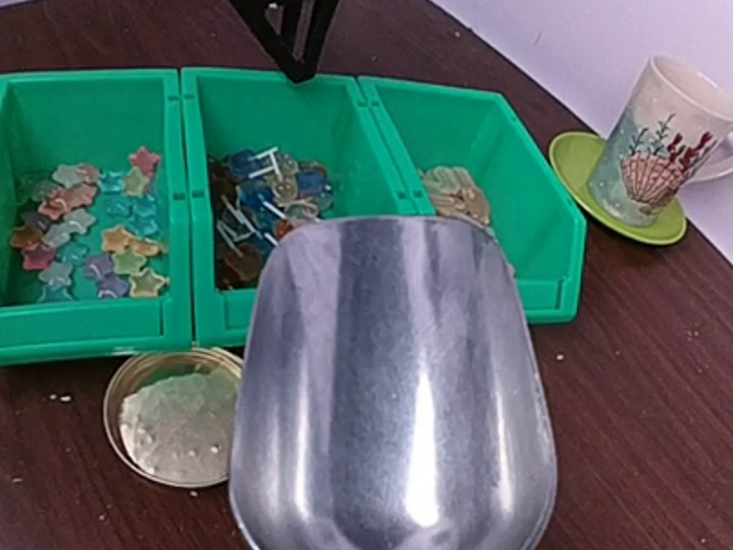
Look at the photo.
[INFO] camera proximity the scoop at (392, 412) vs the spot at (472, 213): scoop at (392, 412)
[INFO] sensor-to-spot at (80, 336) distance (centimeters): 28.2
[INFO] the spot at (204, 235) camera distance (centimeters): 29.2
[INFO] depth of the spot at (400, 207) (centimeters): 33.6
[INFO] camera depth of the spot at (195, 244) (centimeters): 29.1
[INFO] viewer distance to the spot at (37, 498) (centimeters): 25.4
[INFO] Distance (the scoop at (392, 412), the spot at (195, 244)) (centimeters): 20.2
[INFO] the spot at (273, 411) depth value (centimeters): 11.0
